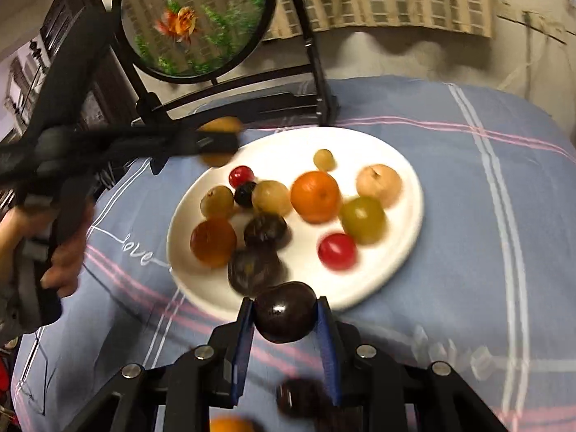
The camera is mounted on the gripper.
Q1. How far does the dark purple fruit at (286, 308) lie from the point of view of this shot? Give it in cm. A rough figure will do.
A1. 11 cm

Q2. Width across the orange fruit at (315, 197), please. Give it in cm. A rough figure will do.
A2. 4 cm

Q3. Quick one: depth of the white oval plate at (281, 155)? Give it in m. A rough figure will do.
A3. 0.31 m

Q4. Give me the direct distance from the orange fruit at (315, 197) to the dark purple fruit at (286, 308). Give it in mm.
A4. 128 mm

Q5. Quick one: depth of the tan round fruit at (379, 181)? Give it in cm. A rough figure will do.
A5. 21 cm

